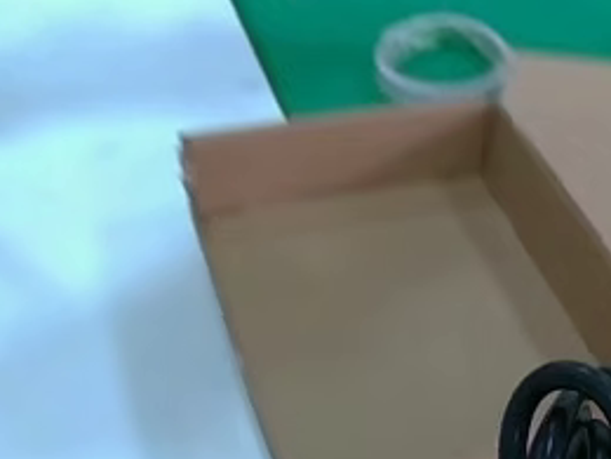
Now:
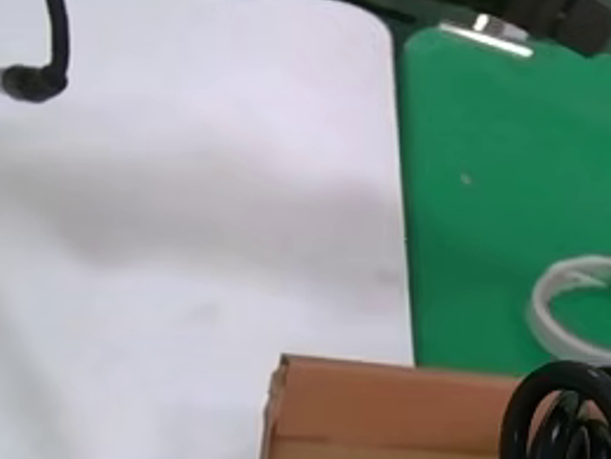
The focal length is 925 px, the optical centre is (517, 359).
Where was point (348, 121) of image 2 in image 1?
out of view
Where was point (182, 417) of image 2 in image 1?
[114, 225]
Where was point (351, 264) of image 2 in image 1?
[213, 81]
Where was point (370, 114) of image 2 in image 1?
out of view
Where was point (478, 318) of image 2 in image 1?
[336, 94]
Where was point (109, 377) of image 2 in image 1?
[41, 213]
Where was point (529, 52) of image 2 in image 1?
out of view
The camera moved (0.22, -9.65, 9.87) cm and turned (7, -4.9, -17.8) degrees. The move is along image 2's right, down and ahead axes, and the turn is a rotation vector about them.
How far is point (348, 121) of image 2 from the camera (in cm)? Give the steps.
In image 1: out of view, so can't triangulate
Depth ≈ 63.4 cm
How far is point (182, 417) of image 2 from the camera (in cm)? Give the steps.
In image 1: (114, 225)
Lens distortion: small
With the camera's turn undone = (114, 225) rotated by (-7, 4.9, 17.8) degrees = (250, 241)
Disparity in y = 241 − 417 = -176 px
Pixels from centre = 241 − 359 = -118 px
Depth = (focal length × move down − pixels from centre × move ahead) / disparity = (925 × (-9.65) − (-118) × 9.87) / (-176) = (-8926.25 − (-1164.66)) / (-176) = -7761.59 / (-176) = 44.1 cm
